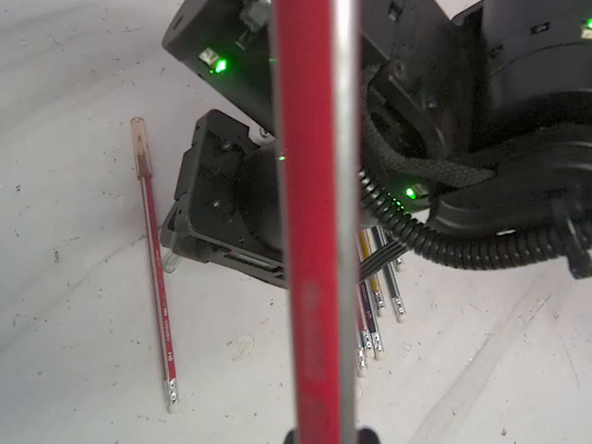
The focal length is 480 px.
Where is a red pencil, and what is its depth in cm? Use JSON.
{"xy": [137, 121], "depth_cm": 36.9}
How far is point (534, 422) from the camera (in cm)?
38.4
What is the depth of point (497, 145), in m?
0.15
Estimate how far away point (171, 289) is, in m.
0.33
